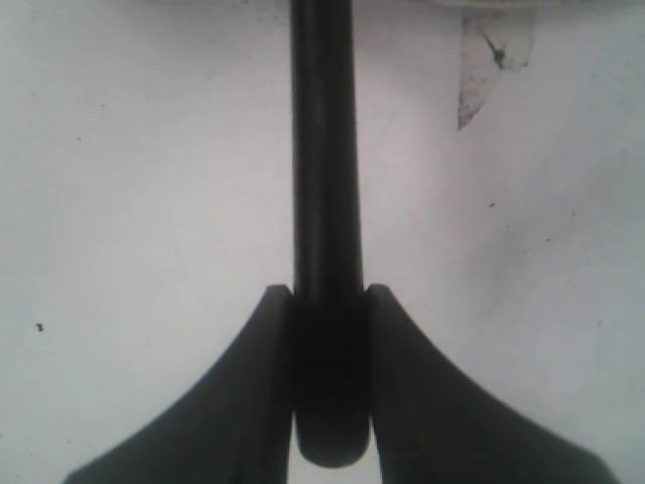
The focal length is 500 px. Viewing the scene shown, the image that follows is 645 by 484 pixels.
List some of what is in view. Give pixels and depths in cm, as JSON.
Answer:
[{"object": "slim dark kitchen knife", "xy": [327, 182], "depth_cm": 10.9}]

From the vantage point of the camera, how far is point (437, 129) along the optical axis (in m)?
0.15

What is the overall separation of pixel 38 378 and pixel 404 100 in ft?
0.51

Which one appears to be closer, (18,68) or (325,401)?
(325,401)

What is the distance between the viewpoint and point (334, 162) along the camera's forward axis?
0.11 metres

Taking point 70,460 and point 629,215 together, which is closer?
point 629,215

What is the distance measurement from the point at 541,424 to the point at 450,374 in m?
0.14

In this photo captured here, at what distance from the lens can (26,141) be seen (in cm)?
14.4

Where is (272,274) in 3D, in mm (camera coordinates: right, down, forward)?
(-16, 17, 163)

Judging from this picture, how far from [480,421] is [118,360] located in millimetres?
141

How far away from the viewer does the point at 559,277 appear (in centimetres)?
16.7

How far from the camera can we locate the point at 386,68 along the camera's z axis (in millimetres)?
140

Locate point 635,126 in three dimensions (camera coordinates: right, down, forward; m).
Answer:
(0.093, -0.028, 0.149)

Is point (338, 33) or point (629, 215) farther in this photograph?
point (629, 215)

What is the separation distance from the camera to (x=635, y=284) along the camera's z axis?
169mm

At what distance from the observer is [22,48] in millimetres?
135

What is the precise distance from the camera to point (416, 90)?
0.14 metres

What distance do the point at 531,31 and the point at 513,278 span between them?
7.7cm
